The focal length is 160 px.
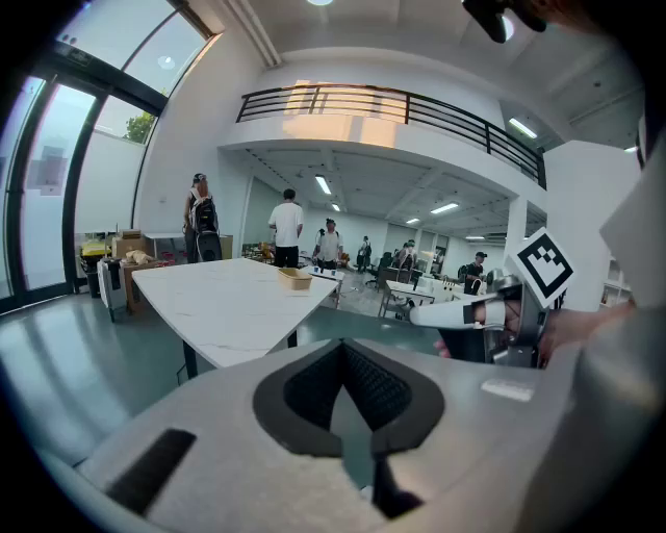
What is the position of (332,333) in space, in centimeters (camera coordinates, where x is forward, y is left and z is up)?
(163.7, 4.7, -76.1)

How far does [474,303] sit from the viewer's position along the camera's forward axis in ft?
0.420

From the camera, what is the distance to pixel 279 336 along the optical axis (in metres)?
0.330

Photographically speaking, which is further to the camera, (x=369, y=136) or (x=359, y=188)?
(x=359, y=188)

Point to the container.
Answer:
(296,276)

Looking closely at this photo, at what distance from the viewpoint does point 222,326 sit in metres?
0.308

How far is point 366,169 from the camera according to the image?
3.175 m

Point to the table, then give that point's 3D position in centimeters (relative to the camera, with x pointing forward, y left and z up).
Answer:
(225,303), at (41.0, 33.7, -11.9)

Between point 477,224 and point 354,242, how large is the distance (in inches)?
169.11

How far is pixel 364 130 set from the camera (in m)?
1.862

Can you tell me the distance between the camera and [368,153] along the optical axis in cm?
245.5

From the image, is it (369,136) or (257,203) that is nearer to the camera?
(369,136)

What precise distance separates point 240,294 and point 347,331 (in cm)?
147.6

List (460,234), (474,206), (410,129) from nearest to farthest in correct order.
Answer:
(410,129) < (474,206) < (460,234)

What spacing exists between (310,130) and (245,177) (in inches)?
85.01

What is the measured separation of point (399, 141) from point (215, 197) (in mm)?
3392

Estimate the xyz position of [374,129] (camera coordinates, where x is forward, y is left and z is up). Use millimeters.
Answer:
(1842, -542, 1965)

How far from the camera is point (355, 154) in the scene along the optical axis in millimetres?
2656

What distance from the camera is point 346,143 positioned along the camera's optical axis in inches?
77.83
